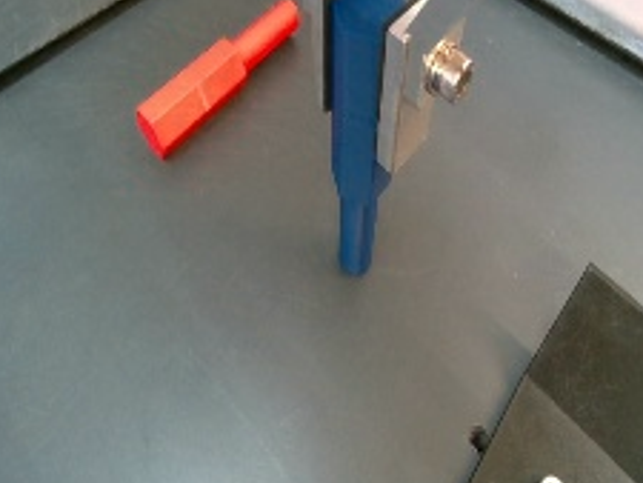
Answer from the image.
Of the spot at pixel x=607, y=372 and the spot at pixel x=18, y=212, the spot at pixel x=607, y=372 is higher.
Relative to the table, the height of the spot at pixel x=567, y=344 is 0.02 metres.
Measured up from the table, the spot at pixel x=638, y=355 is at 0.03 metres.
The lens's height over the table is 0.17 metres.
